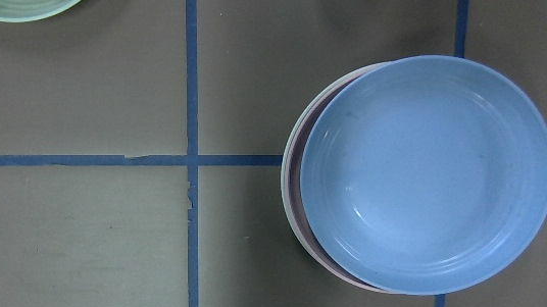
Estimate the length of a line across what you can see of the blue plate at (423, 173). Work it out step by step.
Actual size ≈ 20.5 cm
Edge pixels: (423, 56), (423, 294)
Apparent size = 294 − 56 = 238 px
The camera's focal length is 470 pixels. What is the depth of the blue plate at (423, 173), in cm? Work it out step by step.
Distance from the camera = focal length × actual size / apparent size = 470 × 20.5 / 238 = 40.5 cm
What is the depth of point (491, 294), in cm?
46.5
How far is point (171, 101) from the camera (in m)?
0.441
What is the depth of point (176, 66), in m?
0.436
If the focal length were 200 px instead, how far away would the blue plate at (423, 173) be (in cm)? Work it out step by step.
Distance from the camera = focal length × actual size / apparent size = 200 × 20.5 / 238 = 17.2 cm
